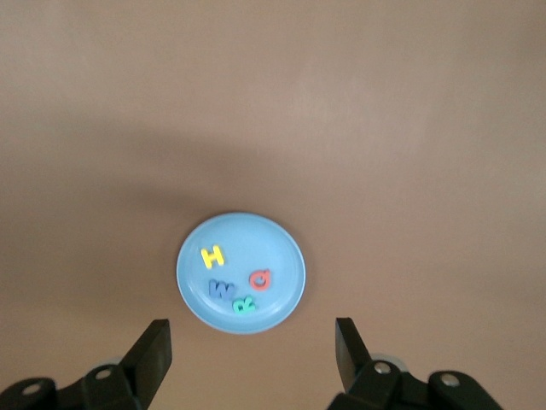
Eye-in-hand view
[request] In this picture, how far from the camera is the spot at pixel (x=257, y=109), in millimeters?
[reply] 468 millimeters
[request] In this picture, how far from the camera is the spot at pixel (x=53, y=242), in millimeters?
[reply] 517 millimeters
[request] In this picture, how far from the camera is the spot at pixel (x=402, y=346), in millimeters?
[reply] 549 millimeters
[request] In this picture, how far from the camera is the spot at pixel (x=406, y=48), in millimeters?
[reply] 446 millimeters
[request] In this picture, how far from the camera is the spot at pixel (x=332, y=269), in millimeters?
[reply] 521 millimeters
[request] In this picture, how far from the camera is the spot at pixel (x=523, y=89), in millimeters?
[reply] 456 millimeters
